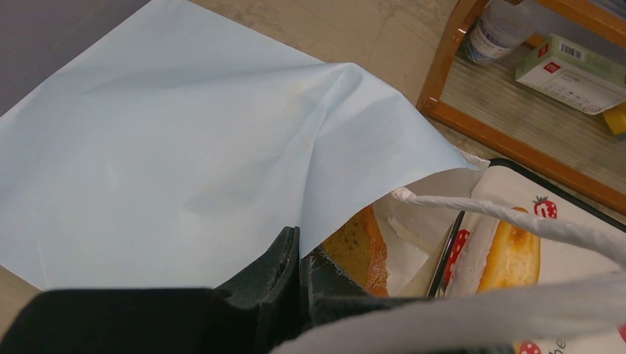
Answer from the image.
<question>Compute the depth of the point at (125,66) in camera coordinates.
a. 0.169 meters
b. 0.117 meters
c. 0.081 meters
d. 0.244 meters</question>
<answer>d</answer>
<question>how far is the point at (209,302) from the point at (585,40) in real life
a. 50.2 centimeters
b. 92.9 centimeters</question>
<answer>a</answer>
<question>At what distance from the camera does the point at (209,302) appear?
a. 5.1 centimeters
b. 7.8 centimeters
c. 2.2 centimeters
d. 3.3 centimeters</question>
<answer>d</answer>
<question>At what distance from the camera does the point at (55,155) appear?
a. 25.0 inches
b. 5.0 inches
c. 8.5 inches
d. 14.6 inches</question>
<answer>c</answer>
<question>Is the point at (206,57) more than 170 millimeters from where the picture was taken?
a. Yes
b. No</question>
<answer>a</answer>
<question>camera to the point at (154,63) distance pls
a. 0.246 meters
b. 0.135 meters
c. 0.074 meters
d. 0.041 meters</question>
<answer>a</answer>
